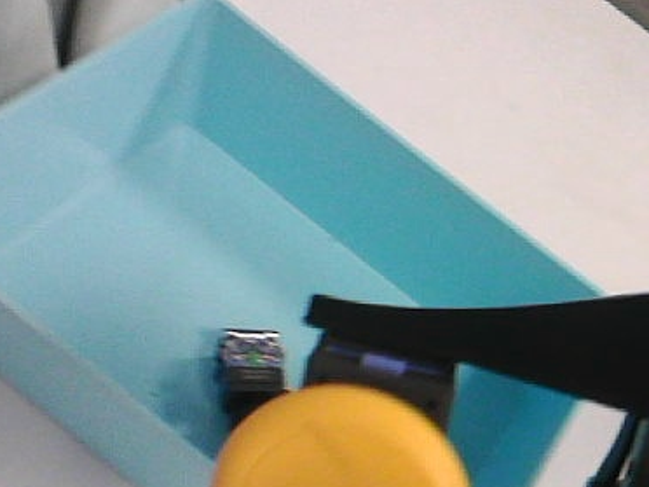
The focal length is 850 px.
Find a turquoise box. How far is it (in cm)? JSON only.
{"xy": [185, 185], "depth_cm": 55.5}
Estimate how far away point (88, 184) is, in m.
0.53
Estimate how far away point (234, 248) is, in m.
0.54
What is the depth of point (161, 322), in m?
0.50
